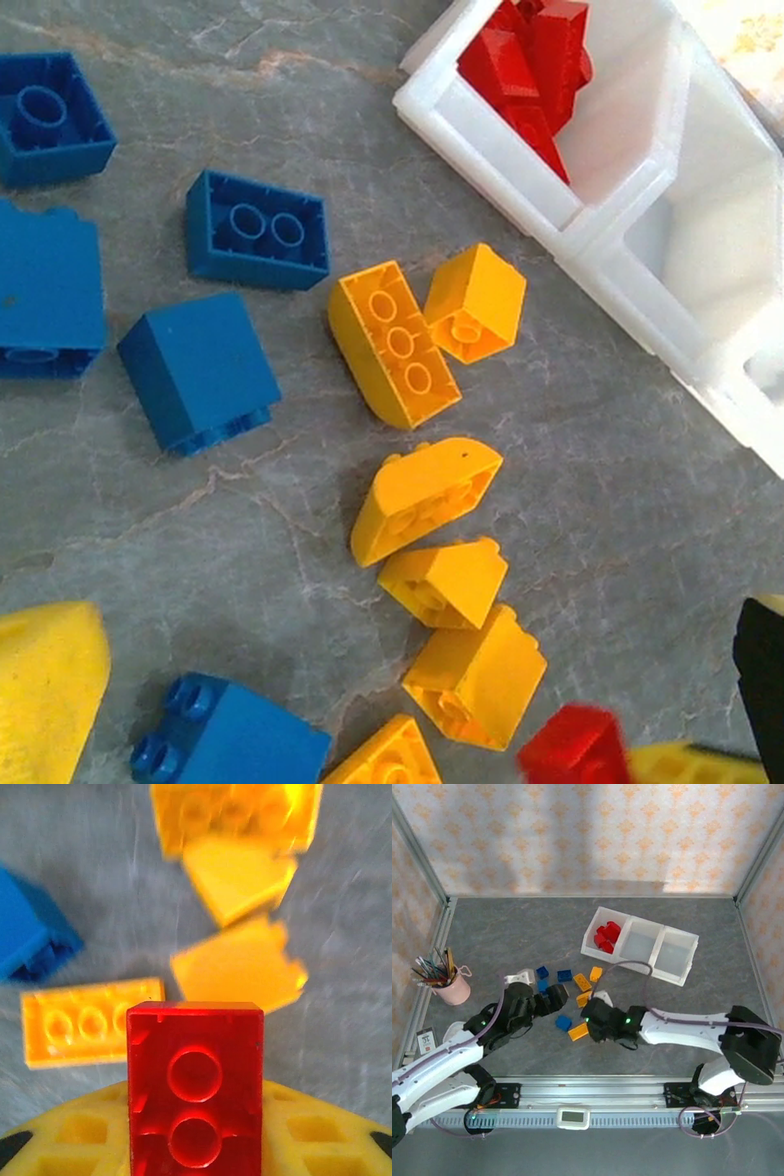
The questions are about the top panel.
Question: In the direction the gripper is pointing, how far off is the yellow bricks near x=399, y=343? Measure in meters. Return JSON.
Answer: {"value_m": 0.176}

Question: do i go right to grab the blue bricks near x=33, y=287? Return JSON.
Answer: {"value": false}

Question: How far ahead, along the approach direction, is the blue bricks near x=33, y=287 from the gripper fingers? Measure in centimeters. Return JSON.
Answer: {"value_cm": 9.4}

